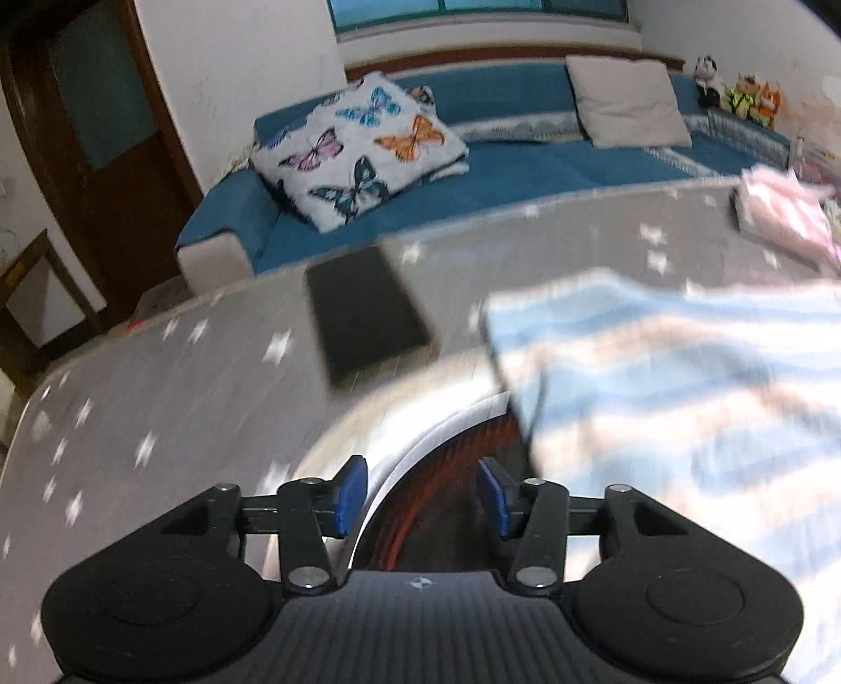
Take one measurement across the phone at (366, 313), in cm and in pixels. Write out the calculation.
Real size ~ 7.3 cm
Edge pixels: (318, 332), (410, 298)
Size in the image = sqrt((410 - 318)**2 + (332 - 298)**2) = 98 px
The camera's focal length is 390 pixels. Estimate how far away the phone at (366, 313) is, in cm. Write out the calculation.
Distance from the camera = focal length * real size / size in the image = 390 * 7.3 / 98 = 29.1 cm
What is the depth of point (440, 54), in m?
1.417
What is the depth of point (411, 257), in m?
0.341
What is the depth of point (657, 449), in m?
0.182
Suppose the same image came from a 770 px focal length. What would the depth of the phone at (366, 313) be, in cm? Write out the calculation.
Distance from the camera = focal length * real size / size in the image = 770 * 7.3 / 98 = 57.4 cm
